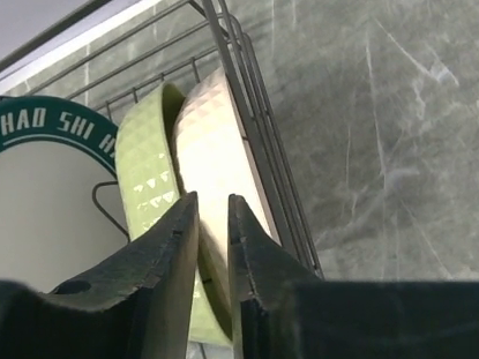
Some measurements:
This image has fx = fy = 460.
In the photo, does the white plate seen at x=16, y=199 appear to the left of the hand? Yes.
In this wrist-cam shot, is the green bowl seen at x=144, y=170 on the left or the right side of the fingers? From what I can see, left.
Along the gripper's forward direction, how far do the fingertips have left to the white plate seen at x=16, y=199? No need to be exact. 0.07 m ahead.
